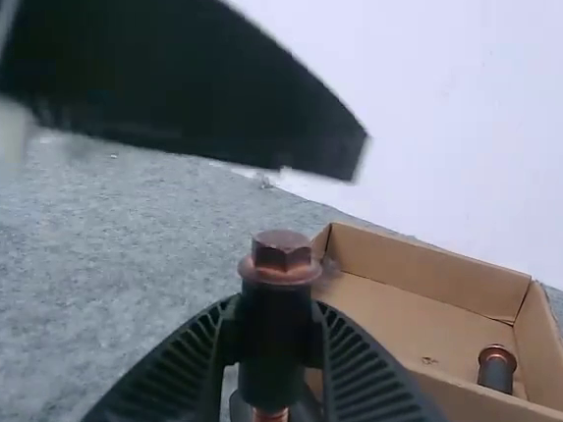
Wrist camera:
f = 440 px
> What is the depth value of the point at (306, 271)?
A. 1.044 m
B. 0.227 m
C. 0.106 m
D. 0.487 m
C. 0.106 m
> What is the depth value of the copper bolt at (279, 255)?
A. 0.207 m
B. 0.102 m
B. 0.102 m
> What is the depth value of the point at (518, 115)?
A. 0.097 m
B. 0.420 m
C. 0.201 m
B. 0.420 m
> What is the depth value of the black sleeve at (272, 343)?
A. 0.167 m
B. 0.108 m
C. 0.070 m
B. 0.108 m
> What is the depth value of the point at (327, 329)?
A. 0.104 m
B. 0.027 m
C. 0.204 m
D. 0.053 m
A. 0.104 m
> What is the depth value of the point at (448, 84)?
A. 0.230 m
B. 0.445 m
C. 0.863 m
B. 0.445 m
